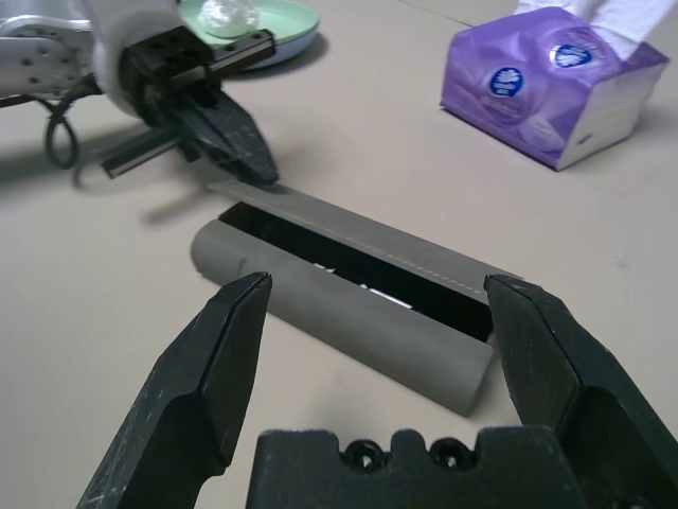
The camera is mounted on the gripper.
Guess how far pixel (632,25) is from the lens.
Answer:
26.4 centimeters.
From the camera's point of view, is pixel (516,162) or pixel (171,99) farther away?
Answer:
Pixel (516,162), by depth.
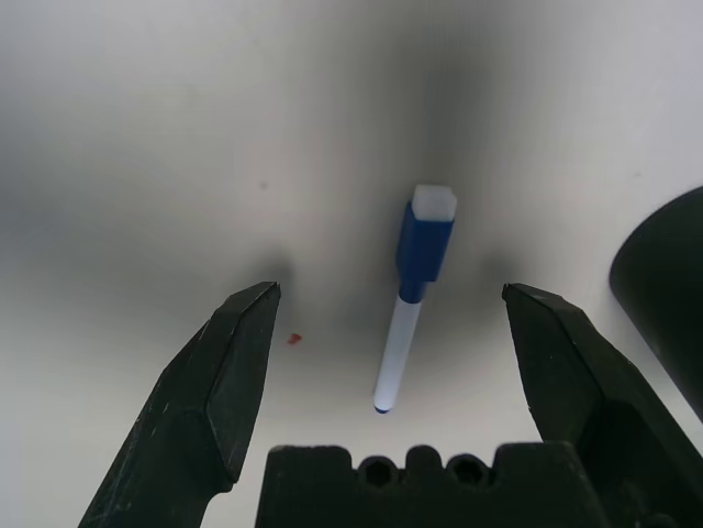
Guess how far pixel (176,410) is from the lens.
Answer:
7.5 centimeters.
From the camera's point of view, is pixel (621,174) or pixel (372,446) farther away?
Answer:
Pixel (372,446), by depth.
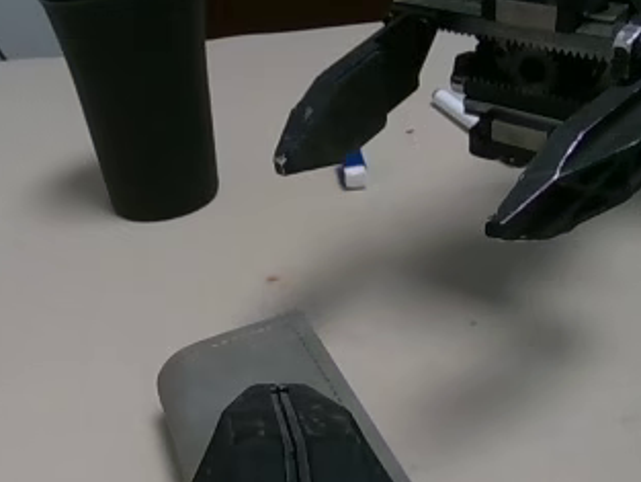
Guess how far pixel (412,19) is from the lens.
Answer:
26.5 centimeters.
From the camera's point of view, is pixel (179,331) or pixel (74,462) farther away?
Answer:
Pixel (179,331), by depth.
